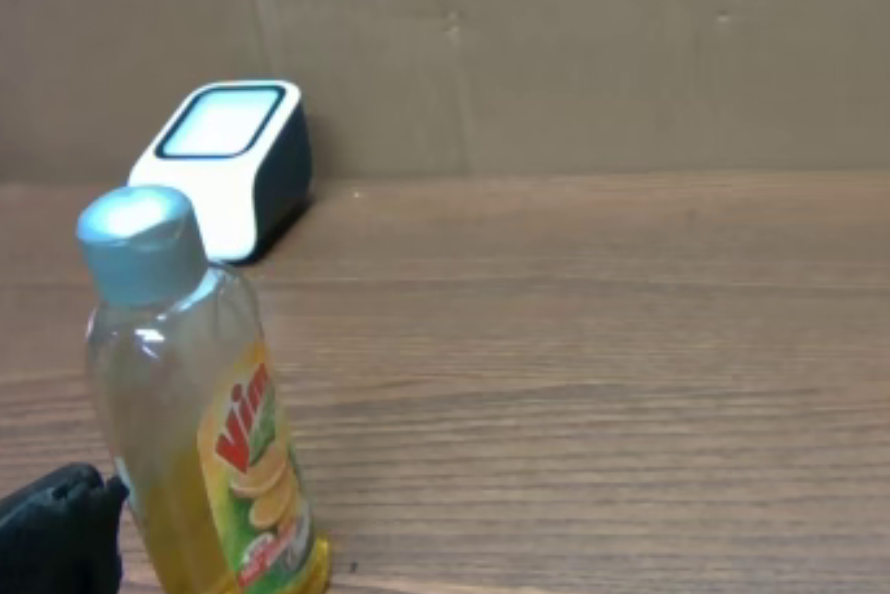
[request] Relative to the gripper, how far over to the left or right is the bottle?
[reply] 110 mm left.
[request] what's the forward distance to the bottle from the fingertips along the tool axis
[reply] Around 129 mm.
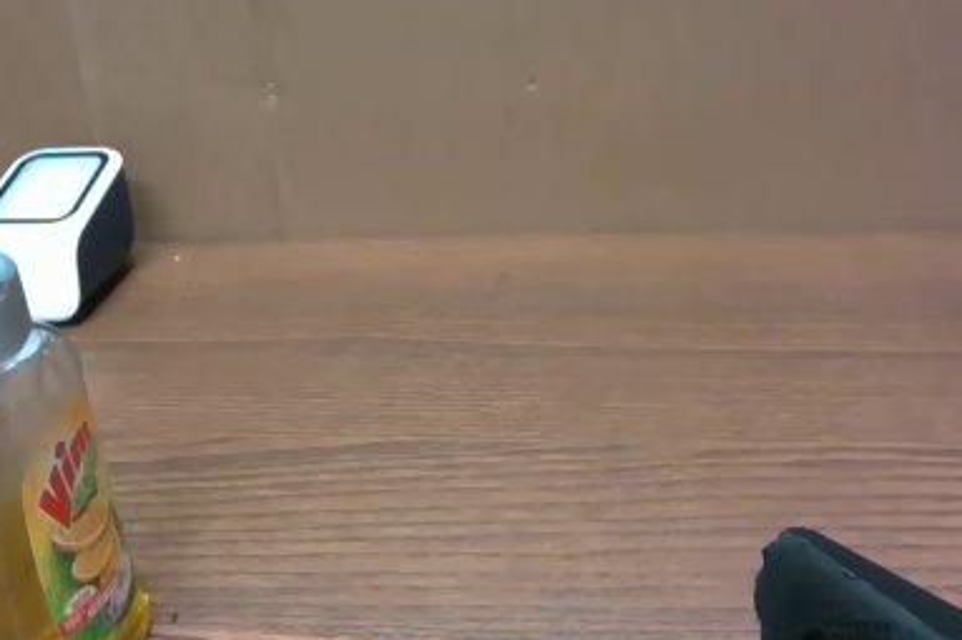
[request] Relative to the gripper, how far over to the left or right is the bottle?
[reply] 111 mm left.
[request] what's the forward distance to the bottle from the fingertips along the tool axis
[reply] Around 129 mm.
